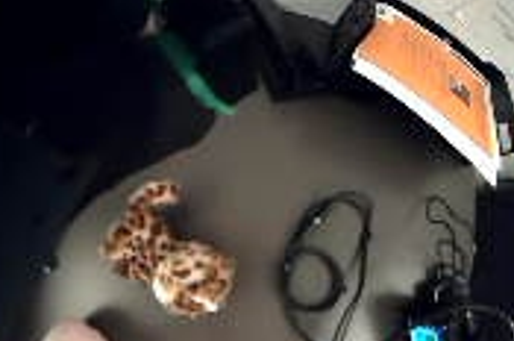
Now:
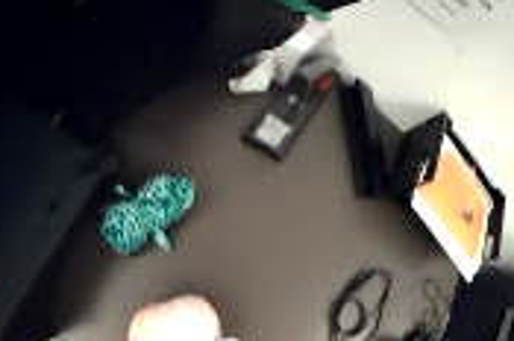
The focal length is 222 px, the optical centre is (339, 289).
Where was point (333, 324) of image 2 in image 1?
[286, 299]
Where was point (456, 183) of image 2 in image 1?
[427, 54]
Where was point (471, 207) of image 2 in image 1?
[462, 84]
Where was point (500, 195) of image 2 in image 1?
[496, 71]
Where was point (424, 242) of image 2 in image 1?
[410, 146]
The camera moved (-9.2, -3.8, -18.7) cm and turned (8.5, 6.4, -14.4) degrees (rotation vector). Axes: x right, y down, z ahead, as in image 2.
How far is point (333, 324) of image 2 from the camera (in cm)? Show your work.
Match in image 1: (286, 299)
Lens distortion: small
With the camera's turn undone = (286, 299) rotated by (-8.5, -6.4, 14.4) degrees = (253, 316)
Disparity in x = 253 - 333 = -80 px
Pixels from centre = 253 - 339 = -86 px
Depth = (focal length × move right - pixels from centre × move ahead) / disparity = (222 × (-9.2) - (-86) × (-18.7)) / (-80) = (-2042.4 - 1608.2) / (-80) = -3650.6 / (-80) = 45.6 cm
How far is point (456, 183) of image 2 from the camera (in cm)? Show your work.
Match in image 1: (427, 54)
Lens distortion: too large to triangulate
Depth ≈ 48.4 cm
